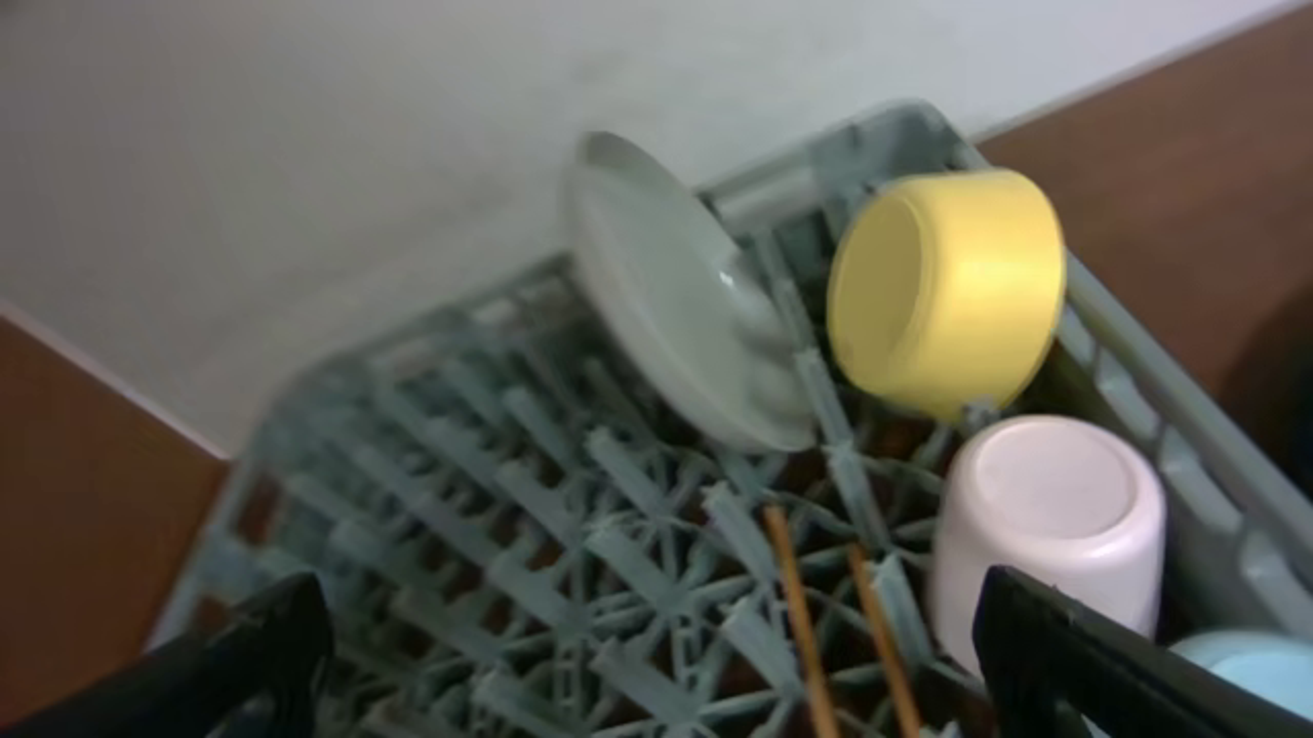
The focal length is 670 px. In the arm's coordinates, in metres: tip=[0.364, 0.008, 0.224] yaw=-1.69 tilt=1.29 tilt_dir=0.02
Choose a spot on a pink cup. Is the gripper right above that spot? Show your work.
Pink cup: at (1055, 509)
Spot straight below the gripper: below the picture
Gap right in the picture: about 0.076 m
Gap up in the picture: about 0.067 m
Picture right, in the arm's axes = (cos(yaw), sin(yaw)) = (cos(-1.69), sin(-1.69)) = (-0.119, -0.993)
Picture up, in the arm's axes = (-sin(yaw), cos(yaw)) = (0.993, -0.119)
Move = gap right * picture right + gap up * picture up = 0.076 * (-0.119, -0.993) + 0.067 * (0.993, -0.119) = (0.057, -0.083) m
Target = tip + move = (0.364, 0.008) + (0.057, -0.083) = (0.421, -0.075) m
Length of the move = sqrt(0.057^2 + (-0.083)^2) = 0.101 m
Lined up (within 0.02 m)? 0.101 >= 0.02, so no
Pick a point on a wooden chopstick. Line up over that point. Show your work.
Wooden chopstick: at (776, 525)
Spot straight below the gripper: below the picture
Gap right in the picture: about -0.030 m
Gap up in the picture: about 0.139 m
Picture right, in the arm's axes = (cos(yaw), sin(yaw)) = (cos(-1.69), sin(-1.69)) = (-0.119, -0.993)
Picture up, in the arm's axes = (-sin(yaw), cos(yaw)) = (0.993, -0.119)
Move = gap right * picture right + gap up * picture up = -0.030 * (-0.119, -0.993) + 0.139 * (0.993, -0.119) = (0.142, 0.013) m
Target = tip + move = (0.364, 0.008) + (0.142, 0.013) = (0.506, 0.021) m
Length of the move = sqrt(0.142^2 + 0.013^2) = 0.143 m
Lined up already (within 0.02 m)? 0.143 >= 0.02, so no
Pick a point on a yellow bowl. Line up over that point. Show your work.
Yellow bowl: at (950, 263)
Spot straight below the gripper: below the picture
Gap right in the picture: about 0.079 m
Gap up in the picture: about 0.173 m
Picture right, in the arm's axes = (cos(yaw), sin(yaw)) = (cos(-1.69), sin(-1.69)) = (-0.119, -0.993)
Picture up, in the arm's axes = (-sin(yaw), cos(yaw)) = (0.993, -0.119)
Move = gap right * picture right + gap up * picture up = 0.079 * (-0.119, -0.993) + 0.173 * (0.993, -0.119) = (0.162, -0.099) m
Target = tip + move = (0.364, 0.008) + (0.162, -0.099) = (0.526, -0.091) m
Length of the move = sqrt(0.162^2 + (-0.099)^2) = 0.190 m
Lined up already (within 0.02 m)? 0.190 >= 0.02, so no
